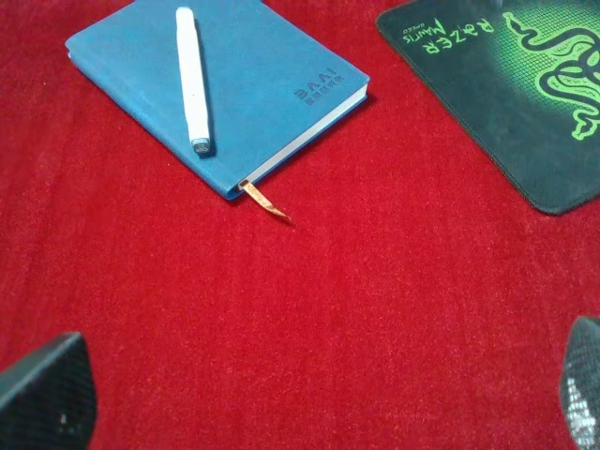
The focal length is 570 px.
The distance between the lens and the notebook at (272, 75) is 18.0 inches.
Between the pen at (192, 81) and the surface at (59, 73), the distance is 4.7 inches.
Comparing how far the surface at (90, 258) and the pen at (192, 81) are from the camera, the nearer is the surface at (90, 258).
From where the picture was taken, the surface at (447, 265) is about 15.2 inches away.
